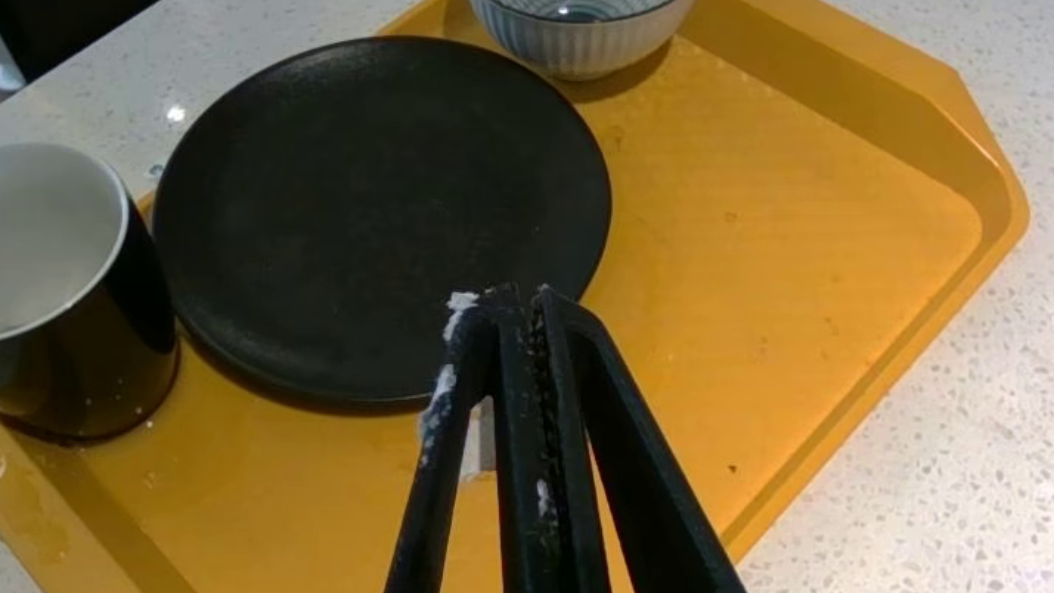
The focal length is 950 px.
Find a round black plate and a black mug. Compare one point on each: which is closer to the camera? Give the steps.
Round black plate: at (387, 177), depth ≈ 44.4 cm
Black mug: at (14, 266), depth ≈ 37.4 cm
Compare the depths: 37.4 < 44.4
Closer: black mug
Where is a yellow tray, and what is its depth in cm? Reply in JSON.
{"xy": [821, 207], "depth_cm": 43.5}
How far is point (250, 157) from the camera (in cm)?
44.5
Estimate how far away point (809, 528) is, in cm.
35.6
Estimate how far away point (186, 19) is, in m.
0.531
